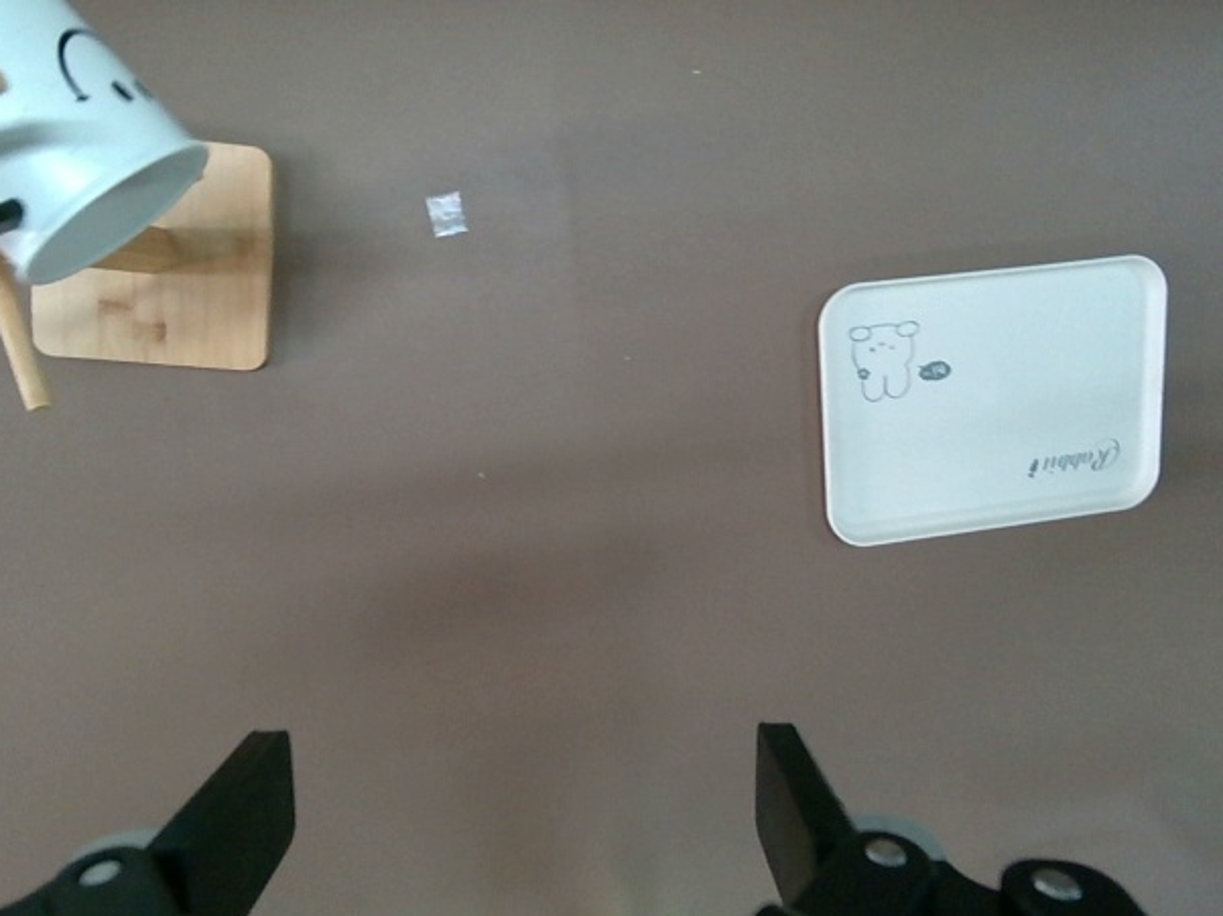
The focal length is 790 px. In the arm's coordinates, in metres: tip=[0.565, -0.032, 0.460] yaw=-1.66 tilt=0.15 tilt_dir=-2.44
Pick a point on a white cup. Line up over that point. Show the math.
White cup: at (78, 159)
Where the gripper would land: (505, 416)
Offset right in the picture ≈ -0.159 m
Offset up in the picture ≈ 0.146 m
Picture right, in the arm's axes = (cos(yaw), sin(yaw)) = (cos(-1.66), sin(-1.66)) = (-0.089, -0.996)
Picture up, in the arm's axes = (-sin(yaw), cos(yaw)) = (0.996, -0.089)
Move = offset right × picture right + offset up × picture up = -0.159 × (-0.089, -0.996) + 0.146 × (0.996, -0.089) = (0.160, 0.145) m
Target = tip + move = (0.565, -0.032) + (0.160, 0.145) = (0.725, 0.113) m
Length of the move = √(0.160² + 0.145²) = 0.216 m
Already lined up (within 0.02 m)? 0.216 ≥ 0.02, so no
